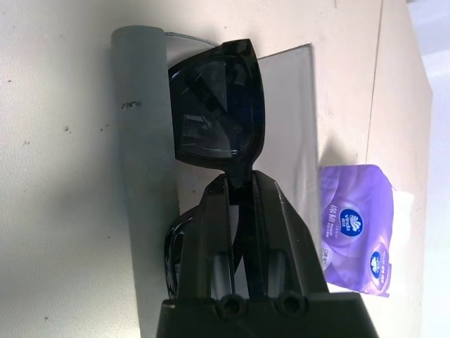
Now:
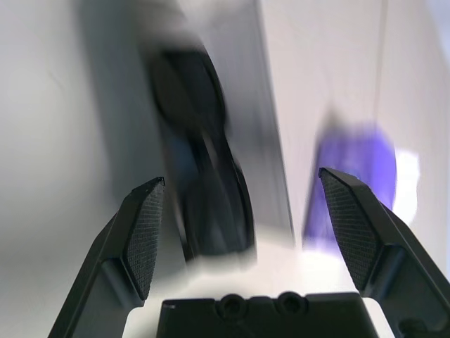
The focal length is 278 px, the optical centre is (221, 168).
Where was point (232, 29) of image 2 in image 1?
hidden
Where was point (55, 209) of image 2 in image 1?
[57, 263]
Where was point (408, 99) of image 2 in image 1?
[397, 122]
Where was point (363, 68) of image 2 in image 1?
[360, 94]
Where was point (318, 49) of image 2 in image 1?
[321, 77]
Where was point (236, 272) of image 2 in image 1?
hidden
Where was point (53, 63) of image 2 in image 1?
[61, 103]
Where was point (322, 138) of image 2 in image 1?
[322, 166]
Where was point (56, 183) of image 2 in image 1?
[59, 234]
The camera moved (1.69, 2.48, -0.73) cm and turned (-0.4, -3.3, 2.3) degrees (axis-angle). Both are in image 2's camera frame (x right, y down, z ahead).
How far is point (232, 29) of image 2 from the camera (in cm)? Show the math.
In image 1: hidden, so can't triangulate
Depth by eye ≈ 22.2 cm
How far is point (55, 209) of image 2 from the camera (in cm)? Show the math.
In image 1: (57, 263)
Lens distortion: small
With the camera's turn undone = (57, 263) rotated by (0.4, 3.3, -2.3) degrees = (82, 264)
Shift in y = 264 - 209 = 55 px
Pixels from centre = 264 - 168 = 96 px
Depth = (focal length * move down - pixels from centre * move ahead) / shift = (278 * 2.48 - 96 * (-0.73)) / 55 = (689.44 - (-70.08)) / 55 = 759.52 / 55 = 13.8 cm
